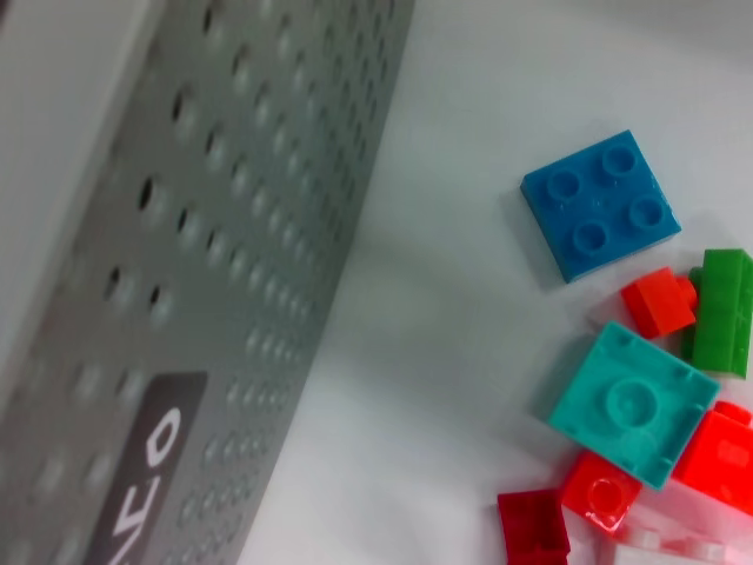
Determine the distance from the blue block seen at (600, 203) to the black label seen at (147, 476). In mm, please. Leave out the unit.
138

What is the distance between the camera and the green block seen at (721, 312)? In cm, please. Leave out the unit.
18.0

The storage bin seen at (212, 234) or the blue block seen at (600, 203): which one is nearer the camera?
storage bin

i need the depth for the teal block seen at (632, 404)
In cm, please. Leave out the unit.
18.3

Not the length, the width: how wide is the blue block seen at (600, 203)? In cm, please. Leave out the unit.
3.2

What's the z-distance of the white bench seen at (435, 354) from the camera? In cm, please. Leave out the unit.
19.7

